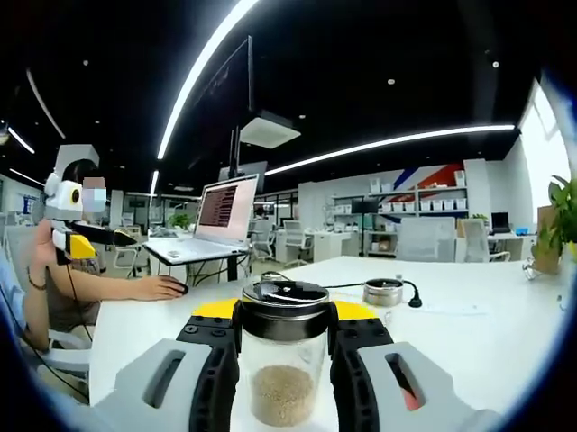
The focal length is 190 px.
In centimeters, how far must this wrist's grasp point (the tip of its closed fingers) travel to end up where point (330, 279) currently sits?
57.3

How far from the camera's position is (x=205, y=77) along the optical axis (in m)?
1.767

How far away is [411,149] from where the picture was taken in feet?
12.949

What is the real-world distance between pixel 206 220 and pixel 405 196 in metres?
4.975

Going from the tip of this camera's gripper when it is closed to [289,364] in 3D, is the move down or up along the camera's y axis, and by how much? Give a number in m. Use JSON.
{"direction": "down", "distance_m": 0.034}

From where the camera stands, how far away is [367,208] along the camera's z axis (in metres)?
3.641

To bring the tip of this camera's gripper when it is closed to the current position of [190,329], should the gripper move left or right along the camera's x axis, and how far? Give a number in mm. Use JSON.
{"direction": "left", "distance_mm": 53}

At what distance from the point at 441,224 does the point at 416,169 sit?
411.1 cm

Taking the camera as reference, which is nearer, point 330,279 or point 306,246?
point 330,279

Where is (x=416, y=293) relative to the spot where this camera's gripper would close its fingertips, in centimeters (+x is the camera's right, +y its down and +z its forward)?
(30.0, 13.3, 22.0)

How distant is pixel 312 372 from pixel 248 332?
49 millimetres

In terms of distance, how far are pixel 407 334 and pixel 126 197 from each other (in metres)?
6.150

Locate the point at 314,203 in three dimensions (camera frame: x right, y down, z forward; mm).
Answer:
(843, -350, 5778)

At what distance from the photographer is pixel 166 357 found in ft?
0.149

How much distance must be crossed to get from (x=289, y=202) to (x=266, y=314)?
5719 millimetres

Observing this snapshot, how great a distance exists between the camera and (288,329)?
84 mm

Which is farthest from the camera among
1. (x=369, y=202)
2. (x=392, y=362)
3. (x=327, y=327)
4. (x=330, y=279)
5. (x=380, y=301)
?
(x=369, y=202)

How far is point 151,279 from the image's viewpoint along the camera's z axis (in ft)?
1.270

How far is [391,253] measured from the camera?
4.355 meters

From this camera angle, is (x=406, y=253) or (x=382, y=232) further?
(x=382, y=232)

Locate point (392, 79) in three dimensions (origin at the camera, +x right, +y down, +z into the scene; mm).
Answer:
(1248, -1600, 1551)

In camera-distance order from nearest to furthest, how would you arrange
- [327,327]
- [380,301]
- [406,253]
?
[327,327] < [380,301] < [406,253]

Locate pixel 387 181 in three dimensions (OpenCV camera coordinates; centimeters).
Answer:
(282.0, -95.4, 475.7)

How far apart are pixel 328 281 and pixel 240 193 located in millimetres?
440

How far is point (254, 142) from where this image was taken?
3472 millimetres

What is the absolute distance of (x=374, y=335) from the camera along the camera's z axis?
2.44 inches

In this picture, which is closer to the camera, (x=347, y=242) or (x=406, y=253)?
(x=406, y=253)
